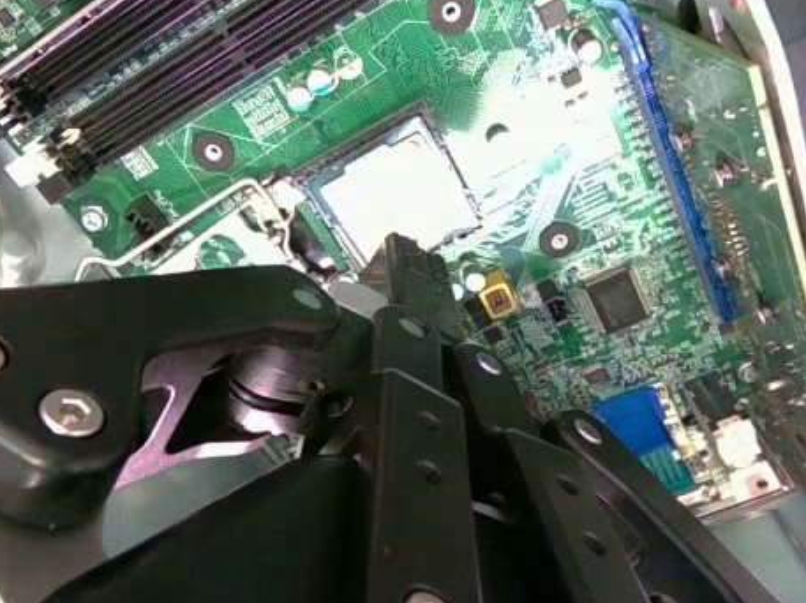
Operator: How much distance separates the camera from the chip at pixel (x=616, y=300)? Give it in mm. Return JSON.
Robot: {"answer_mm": 222}
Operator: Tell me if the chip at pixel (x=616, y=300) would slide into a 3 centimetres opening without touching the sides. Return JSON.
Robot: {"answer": true}
